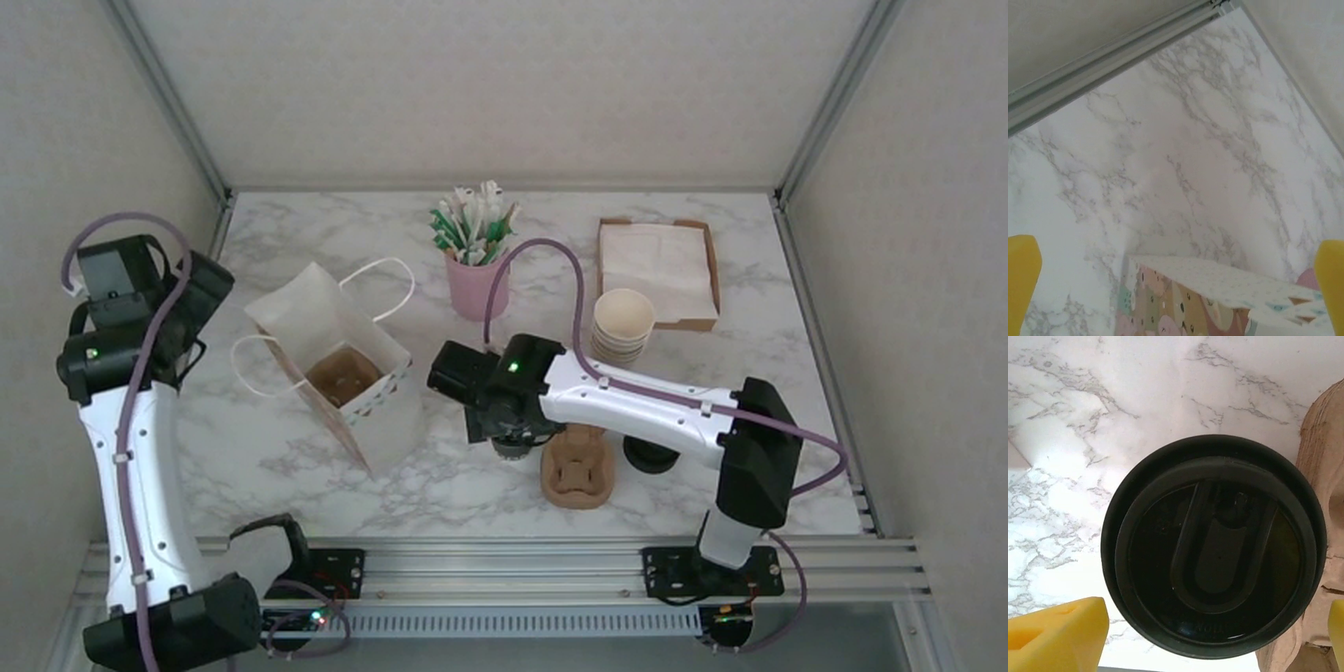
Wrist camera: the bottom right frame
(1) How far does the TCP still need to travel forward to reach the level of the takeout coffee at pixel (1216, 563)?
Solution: 0.4 inches
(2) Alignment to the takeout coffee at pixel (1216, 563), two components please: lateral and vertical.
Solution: Left: 0.0 inches, up: 0.5 inches
